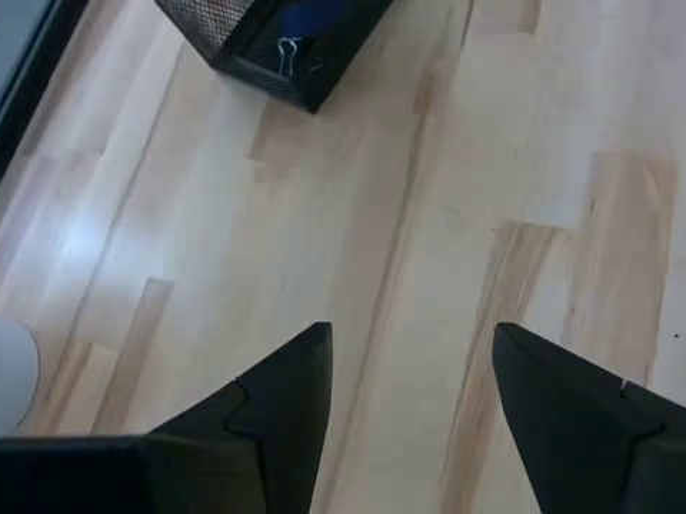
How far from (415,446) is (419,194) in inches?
5.58

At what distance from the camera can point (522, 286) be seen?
0.797 ft

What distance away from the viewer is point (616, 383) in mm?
71

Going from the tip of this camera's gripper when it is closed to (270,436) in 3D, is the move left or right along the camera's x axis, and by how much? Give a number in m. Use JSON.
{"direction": "left", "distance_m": 0.027}

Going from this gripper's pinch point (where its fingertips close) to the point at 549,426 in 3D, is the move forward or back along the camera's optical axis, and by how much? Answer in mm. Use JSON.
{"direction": "back", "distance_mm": 32}

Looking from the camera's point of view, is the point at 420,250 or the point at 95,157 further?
the point at 95,157

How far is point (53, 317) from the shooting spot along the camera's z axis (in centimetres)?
33.0

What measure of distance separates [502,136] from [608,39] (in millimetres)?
88

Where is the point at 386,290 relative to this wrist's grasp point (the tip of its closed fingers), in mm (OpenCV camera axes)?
(8, -1, 157)

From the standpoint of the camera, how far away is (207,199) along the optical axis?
32.2cm

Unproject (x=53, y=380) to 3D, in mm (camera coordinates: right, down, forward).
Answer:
(-190, 81, 314)

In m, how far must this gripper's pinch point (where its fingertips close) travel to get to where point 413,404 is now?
0.15

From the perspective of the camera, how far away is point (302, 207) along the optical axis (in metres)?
0.30

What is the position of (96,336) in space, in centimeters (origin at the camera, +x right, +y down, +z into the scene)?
(-16.3, 5.3, 31.5)

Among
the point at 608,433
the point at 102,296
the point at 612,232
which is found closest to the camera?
the point at 608,433

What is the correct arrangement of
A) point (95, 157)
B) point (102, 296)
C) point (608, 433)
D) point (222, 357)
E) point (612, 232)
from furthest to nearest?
point (95, 157)
point (102, 296)
point (222, 357)
point (612, 232)
point (608, 433)

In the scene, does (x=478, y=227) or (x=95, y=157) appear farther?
(x=95, y=157)

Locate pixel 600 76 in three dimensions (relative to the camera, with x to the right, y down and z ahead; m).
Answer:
(0.153, -0.107, 0.263)

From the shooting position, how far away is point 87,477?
0.04 m

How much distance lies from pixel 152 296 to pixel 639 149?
12.17 inches

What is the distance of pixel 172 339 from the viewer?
11.75 inches

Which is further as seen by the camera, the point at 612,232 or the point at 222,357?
the point at 222,357

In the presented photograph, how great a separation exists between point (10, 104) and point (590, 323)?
468 millimetres

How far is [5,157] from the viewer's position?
393 mm

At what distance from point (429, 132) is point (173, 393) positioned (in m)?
0.23

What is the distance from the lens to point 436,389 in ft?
0.79

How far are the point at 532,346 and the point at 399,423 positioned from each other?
0.17 metres
